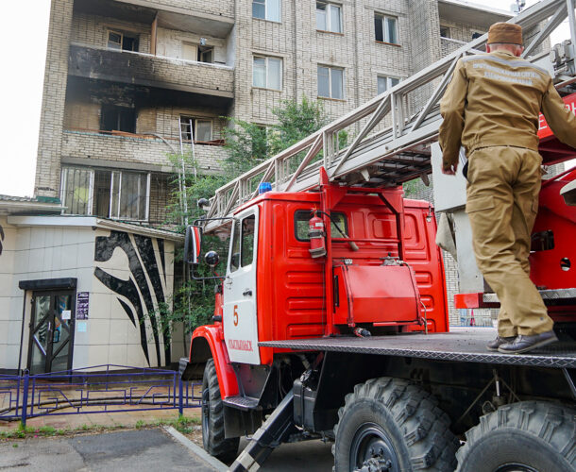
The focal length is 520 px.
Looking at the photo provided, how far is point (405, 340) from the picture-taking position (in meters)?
4.25

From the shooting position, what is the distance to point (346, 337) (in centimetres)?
520

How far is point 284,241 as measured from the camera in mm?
5578

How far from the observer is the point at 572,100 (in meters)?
3.43

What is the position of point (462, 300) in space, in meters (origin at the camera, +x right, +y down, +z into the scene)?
(1.21, 0.45, 3.60)

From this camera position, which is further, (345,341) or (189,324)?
(189,324)

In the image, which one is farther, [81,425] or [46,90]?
[46,90]

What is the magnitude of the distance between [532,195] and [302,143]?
4.08 meters

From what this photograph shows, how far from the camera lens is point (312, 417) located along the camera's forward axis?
433cm

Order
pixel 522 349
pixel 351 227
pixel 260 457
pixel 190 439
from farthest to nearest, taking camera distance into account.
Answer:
pixel 190 439 > pixel 351 227 > pixel 260 457 > pixel 522 349

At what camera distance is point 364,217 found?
6.08 metres

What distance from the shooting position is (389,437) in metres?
3.36

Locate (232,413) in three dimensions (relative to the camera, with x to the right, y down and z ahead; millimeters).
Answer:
(-667, 2148, 6223)

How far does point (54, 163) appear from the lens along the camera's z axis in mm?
16578

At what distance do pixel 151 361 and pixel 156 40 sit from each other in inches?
457

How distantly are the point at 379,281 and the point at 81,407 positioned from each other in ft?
22.5

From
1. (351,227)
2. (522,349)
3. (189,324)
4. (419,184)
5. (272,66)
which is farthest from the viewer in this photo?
(272,66)

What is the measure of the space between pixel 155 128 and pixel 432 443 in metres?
17.4

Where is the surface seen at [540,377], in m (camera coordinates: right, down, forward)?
(1.43, 0.80, 2.91)

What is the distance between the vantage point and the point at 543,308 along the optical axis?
2.66 meters

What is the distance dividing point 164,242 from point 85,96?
720 cm

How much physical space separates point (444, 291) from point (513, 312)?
3.59 meters

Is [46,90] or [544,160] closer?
[544,160]
